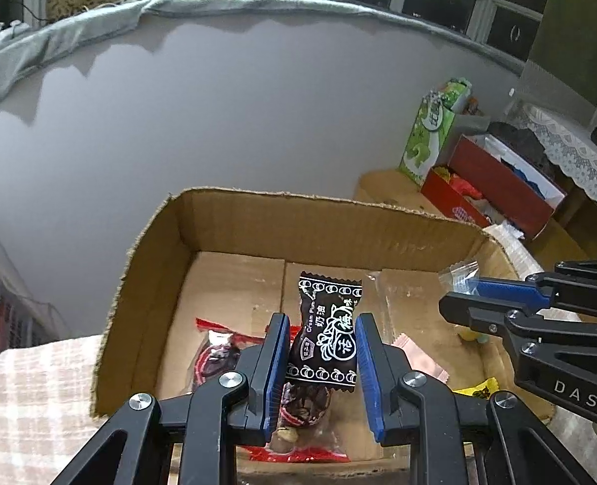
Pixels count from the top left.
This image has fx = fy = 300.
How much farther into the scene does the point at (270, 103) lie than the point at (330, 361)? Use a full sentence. Subtracting the depth of the point at (330, 361) from that of the point at (270, 103) gives 42.8 cm.
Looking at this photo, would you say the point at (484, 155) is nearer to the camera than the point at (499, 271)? no
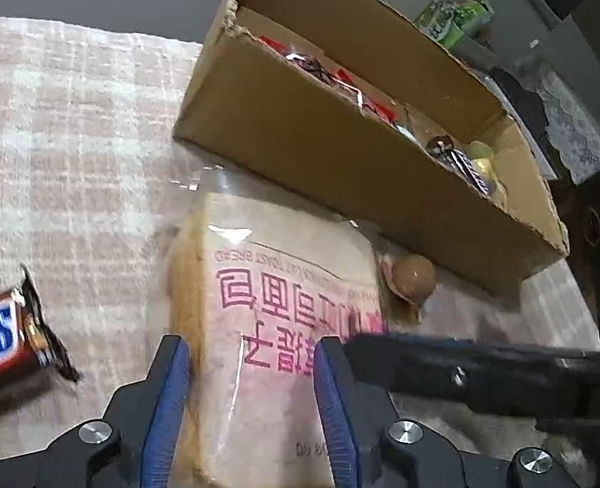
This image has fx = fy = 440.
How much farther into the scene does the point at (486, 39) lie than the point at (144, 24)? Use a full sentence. Subtracting the depth of the point at (144, 24) from that of the point at (486, 39) gives 28.0 cm.
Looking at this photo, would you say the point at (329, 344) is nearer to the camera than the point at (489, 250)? yes
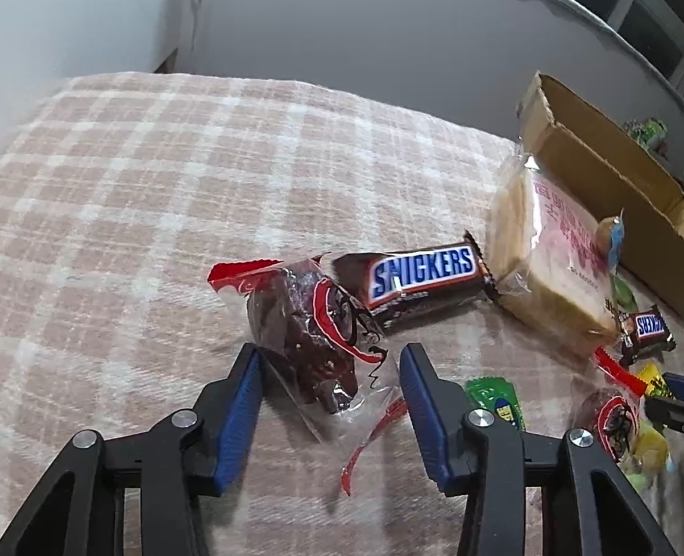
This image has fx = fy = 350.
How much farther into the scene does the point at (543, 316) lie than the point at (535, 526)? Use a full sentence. Subtracting the depth of the point at (535, 526) from that of the point at (543, 316) gives 4.7 cm.
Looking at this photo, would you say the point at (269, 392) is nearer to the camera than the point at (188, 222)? yes
